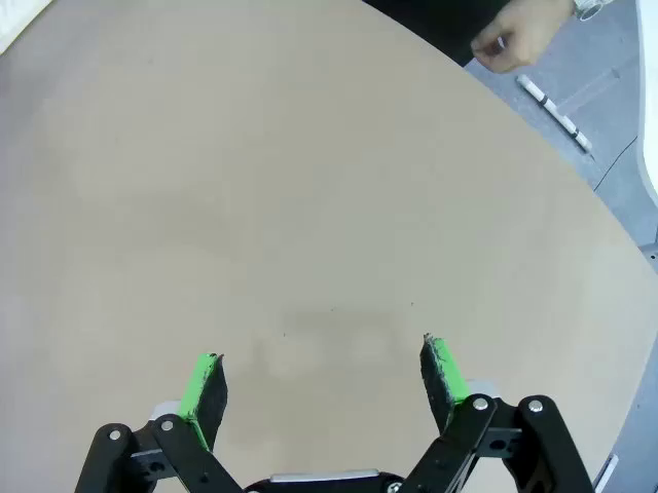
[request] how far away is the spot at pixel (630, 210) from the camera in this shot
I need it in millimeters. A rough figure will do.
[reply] 1231 mm or so.
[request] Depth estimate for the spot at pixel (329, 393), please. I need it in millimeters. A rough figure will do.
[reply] Approximately 266 mm.
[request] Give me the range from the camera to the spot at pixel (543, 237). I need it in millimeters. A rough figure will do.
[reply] Estimated at 319 mm.
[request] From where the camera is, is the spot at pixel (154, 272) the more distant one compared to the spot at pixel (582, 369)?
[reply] No.
